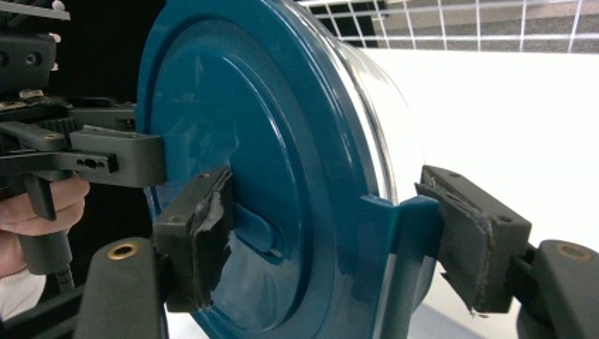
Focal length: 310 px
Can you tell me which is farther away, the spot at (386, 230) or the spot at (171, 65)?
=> The spot at (171, 65) is further away.
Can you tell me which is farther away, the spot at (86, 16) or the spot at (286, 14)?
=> The spot at (86, 16) is further away.
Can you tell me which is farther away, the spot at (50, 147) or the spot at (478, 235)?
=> The spot at (50, 147) is further away.
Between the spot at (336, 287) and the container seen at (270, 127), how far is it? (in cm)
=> About 4.5 cm, straight-line.
